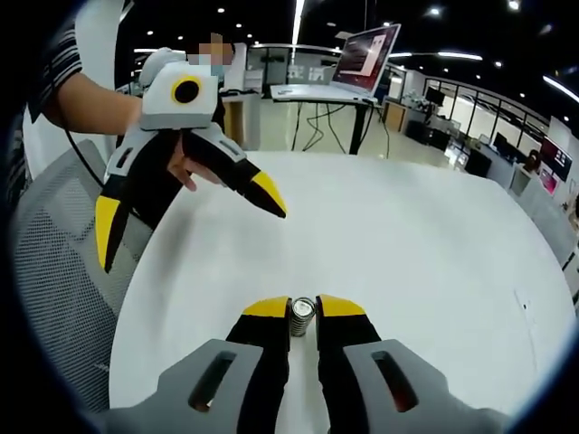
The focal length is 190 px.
depth of the surface at (147, 278)
1) 0.16 meters 2) 0.11 meters

1) 0.16 meters

Would the surface at (422, 248) be farther from the viewpoint than the surface at (311, 342)?
1) No 2) Yes

2) Yes

What's the depth of the surface at (156, 106) in this frame?
1) 0.03 meters 2) 0.07 meters 3) 0.11 meters 4) 0.05 meters

3) 0.11 meters

The surface at (280, 223) or the surface at (367, 283): which one is nearer the camera?
1) the surface at (280, 223) 2) the surface at (367, 283)

2) the surface at (367, 283)

